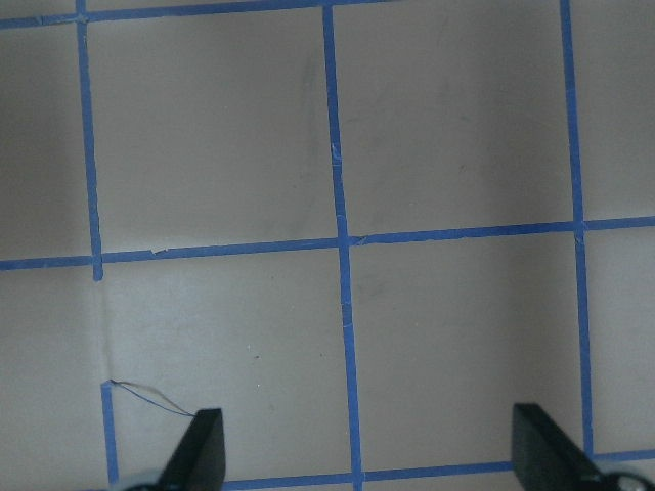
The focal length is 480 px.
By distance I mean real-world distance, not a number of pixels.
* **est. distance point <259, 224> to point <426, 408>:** 253 millimeters
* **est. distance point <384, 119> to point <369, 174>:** 57 millimeters
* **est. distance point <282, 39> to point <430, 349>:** 345 millimeters
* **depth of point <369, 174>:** 479 millimeters
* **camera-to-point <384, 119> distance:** 478 millimeters
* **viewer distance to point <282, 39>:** 474 millimeters
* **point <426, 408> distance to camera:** 486 millimeters
